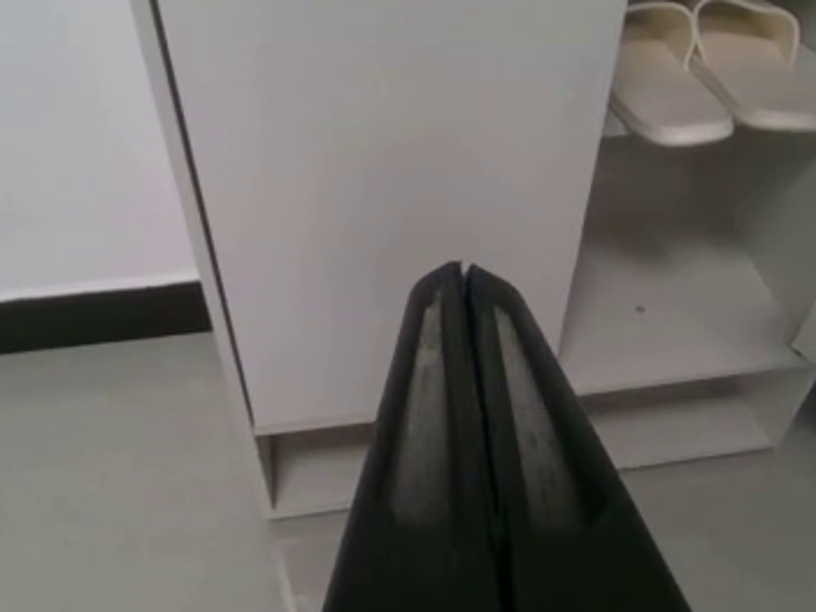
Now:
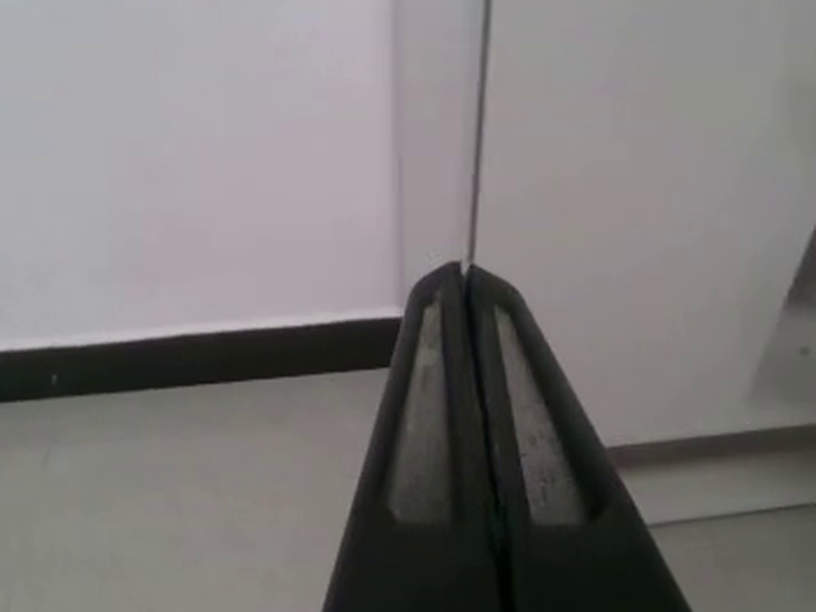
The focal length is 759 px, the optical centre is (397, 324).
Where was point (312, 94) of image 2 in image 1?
[102, 46]
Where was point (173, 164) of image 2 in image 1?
out of view
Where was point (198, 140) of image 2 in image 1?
out of view
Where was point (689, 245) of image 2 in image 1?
[443, 208]
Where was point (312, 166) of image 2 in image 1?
[117, 123]
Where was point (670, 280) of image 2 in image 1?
[432, 245]
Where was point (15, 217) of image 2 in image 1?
out of view
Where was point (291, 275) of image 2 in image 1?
[117, 237]
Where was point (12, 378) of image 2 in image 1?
out of view
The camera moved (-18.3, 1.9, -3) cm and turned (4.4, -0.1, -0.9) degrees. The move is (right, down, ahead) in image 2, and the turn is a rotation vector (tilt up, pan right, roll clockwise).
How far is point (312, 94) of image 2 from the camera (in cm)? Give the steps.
Match in image 1: (102, 46)
Lens distortion: small
Without the rotation = (102, 46) rotated by (-4.4, 0.1, 0.9) degrees = (115, 106)
Parallax in x = 115 - 312 = -197 px
Pixels from centre = 115 - 397 = -282 px
Depth = (focal length * move right - pixels from centre * move ahead) / parallax = (759 * (-18.3) - (-282) * (-3)) / (-197) = (-13889.7 - 846) / (-197) = -14735.7 / (-197) = 74.8 cm
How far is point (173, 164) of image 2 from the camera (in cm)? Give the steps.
Match in image 1: out of view, so can't triangulate
Estimated depth ≈ 76.2 cm
